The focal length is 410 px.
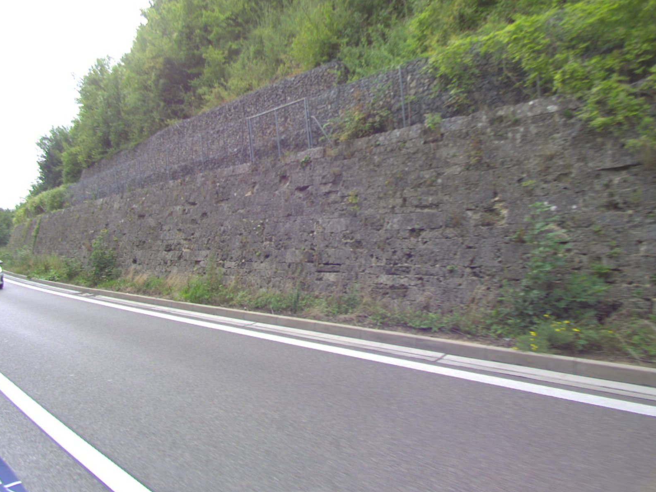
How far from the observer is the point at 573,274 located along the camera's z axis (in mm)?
6036

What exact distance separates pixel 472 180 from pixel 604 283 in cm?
267

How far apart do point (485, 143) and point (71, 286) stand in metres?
16.8

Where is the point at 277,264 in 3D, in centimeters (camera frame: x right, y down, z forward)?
(-122, 45, 982)

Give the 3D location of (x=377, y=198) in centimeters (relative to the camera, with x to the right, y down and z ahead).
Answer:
(100, -95, 851)

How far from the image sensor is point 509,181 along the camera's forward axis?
22.9 feet

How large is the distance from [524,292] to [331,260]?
383 cm

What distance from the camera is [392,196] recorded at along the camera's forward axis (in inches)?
325

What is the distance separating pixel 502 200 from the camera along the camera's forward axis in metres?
6.98

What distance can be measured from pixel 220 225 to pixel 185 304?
2.62 metres

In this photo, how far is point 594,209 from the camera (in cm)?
612

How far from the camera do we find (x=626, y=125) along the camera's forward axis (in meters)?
6.16

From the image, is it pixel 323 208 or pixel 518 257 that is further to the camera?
pixel 323 208

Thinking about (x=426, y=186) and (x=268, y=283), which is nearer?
(x=426, y=186)

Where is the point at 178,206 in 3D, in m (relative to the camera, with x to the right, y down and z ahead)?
(-5.03, -1.31, 13.57)

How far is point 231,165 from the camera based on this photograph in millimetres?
13270

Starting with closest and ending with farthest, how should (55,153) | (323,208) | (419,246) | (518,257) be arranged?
(518,257)
(419,246)
(323,208)
(55,153)

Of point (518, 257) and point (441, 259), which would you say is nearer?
point (518, 257)

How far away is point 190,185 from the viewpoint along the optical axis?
13.4 meters

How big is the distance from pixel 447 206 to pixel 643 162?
9.01 ft

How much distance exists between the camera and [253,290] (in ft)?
32.9

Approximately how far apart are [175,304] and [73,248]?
12.9 meters

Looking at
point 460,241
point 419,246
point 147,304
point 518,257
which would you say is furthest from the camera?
point 147,304
